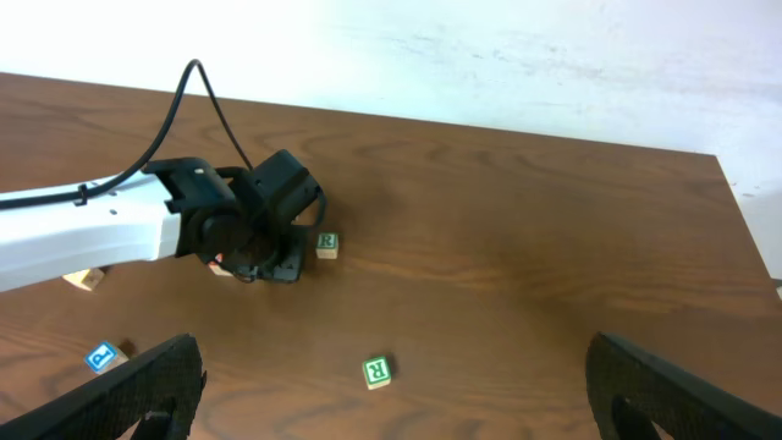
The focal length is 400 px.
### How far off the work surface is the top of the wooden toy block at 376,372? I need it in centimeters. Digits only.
3.0

